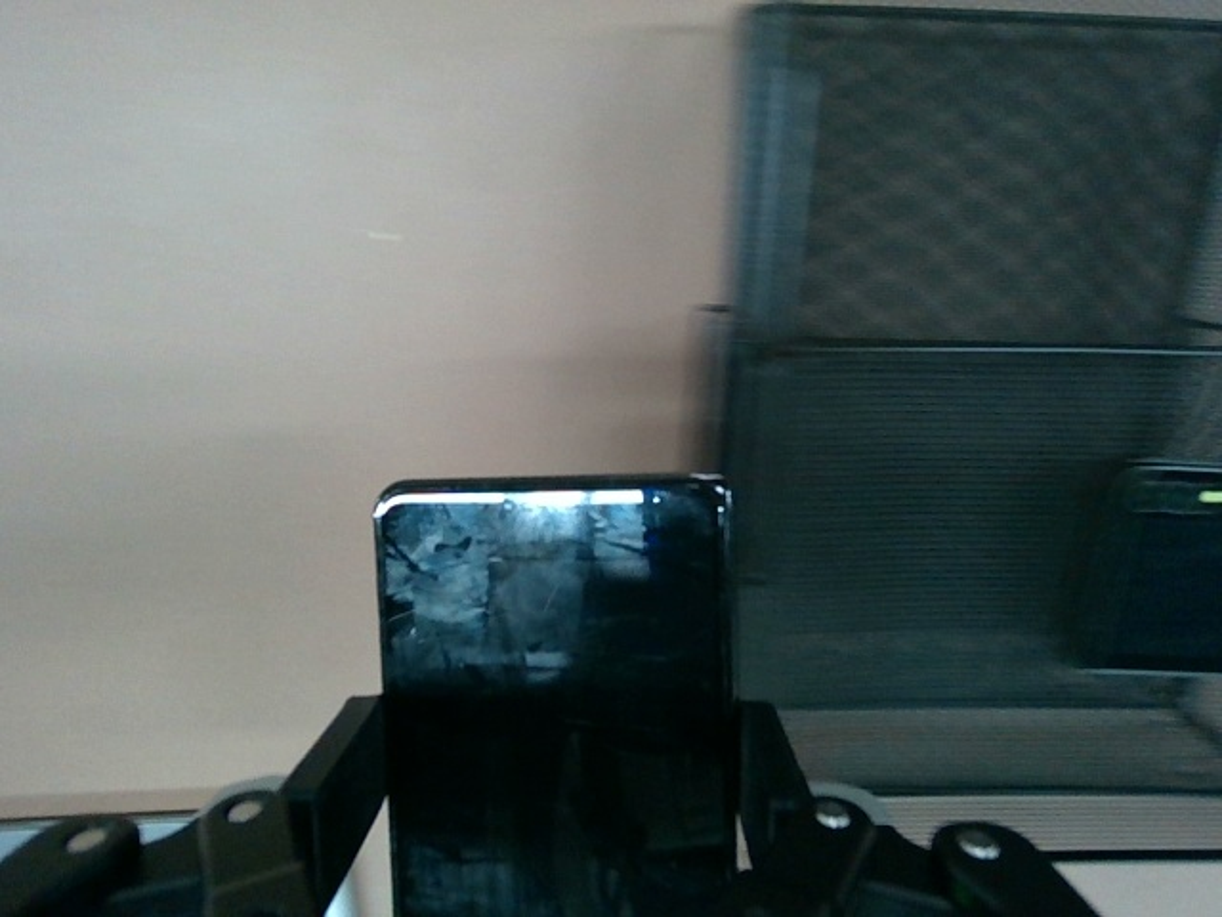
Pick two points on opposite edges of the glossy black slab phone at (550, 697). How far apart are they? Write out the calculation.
Real size ≈ 6.6 cm
Edge pixels: (388, 701), (728, 694)
Size in the image = √((728 - 388)² + (701 - 694)²) = 340 px
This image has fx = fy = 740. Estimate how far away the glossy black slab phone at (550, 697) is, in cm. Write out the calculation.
Distance = focal length × real size / size in the image = 740 × 6.6 / 340 = 14.4 cm
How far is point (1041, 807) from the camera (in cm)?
29.9
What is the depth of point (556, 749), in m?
0.143
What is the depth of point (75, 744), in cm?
43.4
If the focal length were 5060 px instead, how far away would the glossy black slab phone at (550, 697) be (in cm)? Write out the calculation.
Distance = focal length × real size / size in the image = 5060 × 6.6 / 340 = 98.2 cm
